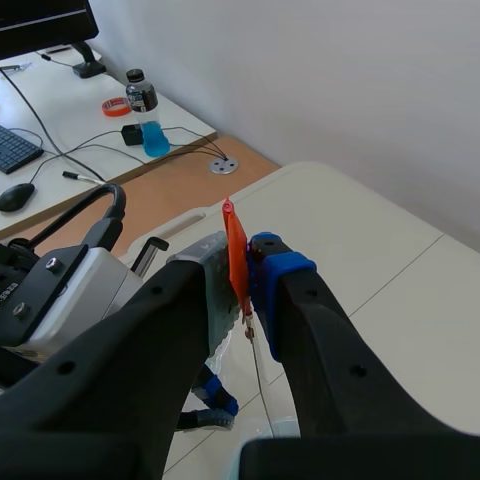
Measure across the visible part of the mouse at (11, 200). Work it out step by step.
Physical size ≈ 9.6 cm
Opposite edges: (1, 211), (29, 183)
Size in pixels = √((29 - 1)² + (211 - 183)²) = 40 px
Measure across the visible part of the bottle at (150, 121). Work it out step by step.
Physical size ≈ 22.8 cm
Opposite edges: (133, 69), (161, 155)
Size in pixels = √((161 - 133)² + (155 - 69)²) = 90 px
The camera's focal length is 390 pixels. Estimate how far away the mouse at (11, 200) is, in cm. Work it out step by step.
Distance = focal length × physical size / size in pixels = 390 × 9.6 / 40 = 93.6 cm
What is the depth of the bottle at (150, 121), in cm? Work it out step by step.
Distance = focal length × physical size / size in pixels = 390 × 22.8 / 90 = 98.8 cm
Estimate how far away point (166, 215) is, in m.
0.91
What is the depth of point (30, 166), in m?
1.04
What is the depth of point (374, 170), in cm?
78.7
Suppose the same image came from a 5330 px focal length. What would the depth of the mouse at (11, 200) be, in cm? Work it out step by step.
Distance = focal length × physical size / size in pixels = 5330 × 9.6 / 40 = 1279.2 cm
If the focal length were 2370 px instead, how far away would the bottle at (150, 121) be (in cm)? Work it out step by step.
Distance = focal length × physical size / size in pixels = 2370 × 22.8 / 90 = 600.4 cm
